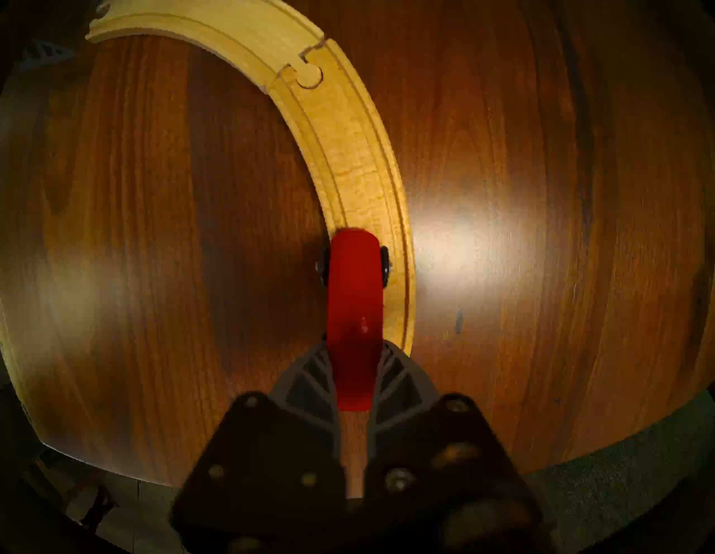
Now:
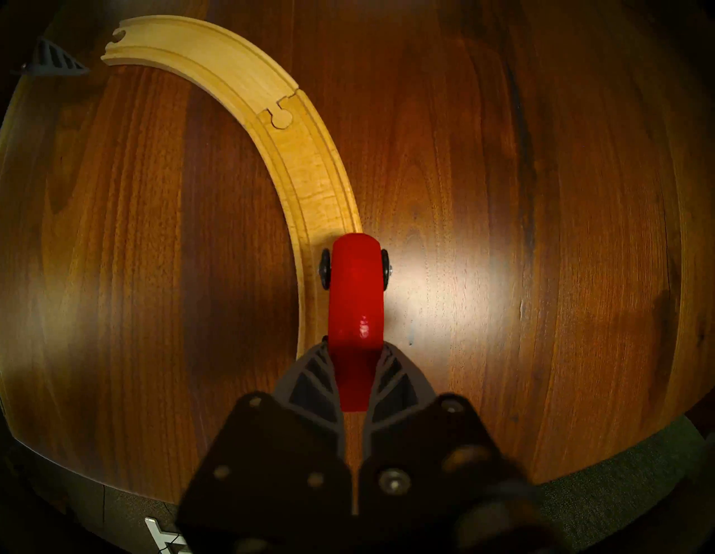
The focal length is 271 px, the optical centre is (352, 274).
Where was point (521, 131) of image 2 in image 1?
[577, 91]
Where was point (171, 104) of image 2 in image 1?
[169, 74]
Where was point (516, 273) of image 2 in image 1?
[571, 253]
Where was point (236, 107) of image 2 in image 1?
[246, 71]
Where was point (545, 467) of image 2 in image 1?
[580, 445]
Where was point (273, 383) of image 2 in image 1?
hidden
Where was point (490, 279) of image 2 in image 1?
[545, 261]
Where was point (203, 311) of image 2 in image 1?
[232, 309]
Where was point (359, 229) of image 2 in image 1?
[405, 209]
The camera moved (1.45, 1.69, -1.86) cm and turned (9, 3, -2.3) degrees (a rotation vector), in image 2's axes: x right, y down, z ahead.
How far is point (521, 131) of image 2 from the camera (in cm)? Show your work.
In image 1: (577, 91)
Lens distortion: too large to triangulate
Estimated depth ≈ 16.6 cm
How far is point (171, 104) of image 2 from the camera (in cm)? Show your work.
In image 1: (169, 74)
Lens distortion: too large to triangulate
Estimated depth ≈ 15.3 cm
